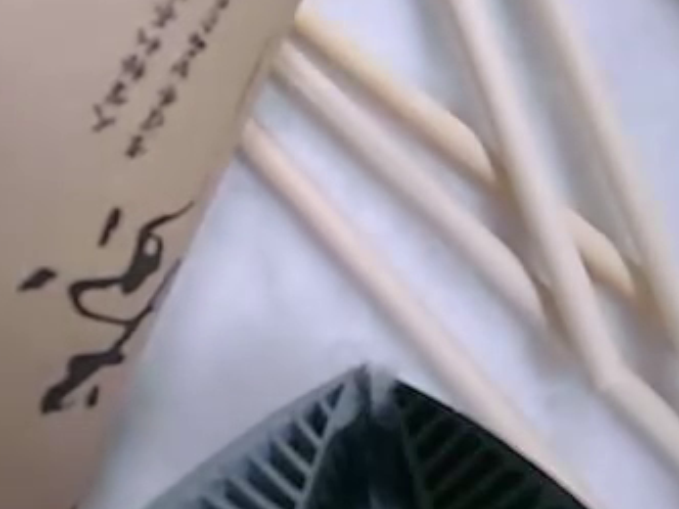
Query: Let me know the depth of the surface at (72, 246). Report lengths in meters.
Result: 0.114 m
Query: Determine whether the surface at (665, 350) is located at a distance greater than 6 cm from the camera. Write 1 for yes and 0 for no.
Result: 1
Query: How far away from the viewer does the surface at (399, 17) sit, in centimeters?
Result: 13.9 cm
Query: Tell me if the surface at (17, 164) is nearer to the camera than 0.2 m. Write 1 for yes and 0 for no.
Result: 1
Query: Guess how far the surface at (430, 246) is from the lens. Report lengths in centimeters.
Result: 13.7 cm
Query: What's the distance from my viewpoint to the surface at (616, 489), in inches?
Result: 5.2 in
